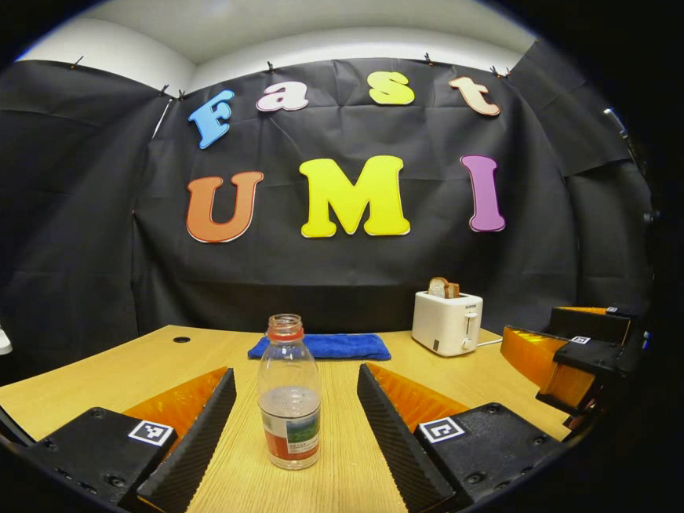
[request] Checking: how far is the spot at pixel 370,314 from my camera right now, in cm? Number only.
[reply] 72.2
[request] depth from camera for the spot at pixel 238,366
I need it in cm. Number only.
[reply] 44.4
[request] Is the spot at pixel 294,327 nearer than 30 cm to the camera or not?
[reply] yes
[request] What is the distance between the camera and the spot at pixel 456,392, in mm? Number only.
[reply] 346
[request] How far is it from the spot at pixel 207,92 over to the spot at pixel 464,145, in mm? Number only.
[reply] 1181
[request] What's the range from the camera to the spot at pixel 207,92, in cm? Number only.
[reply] 83.6
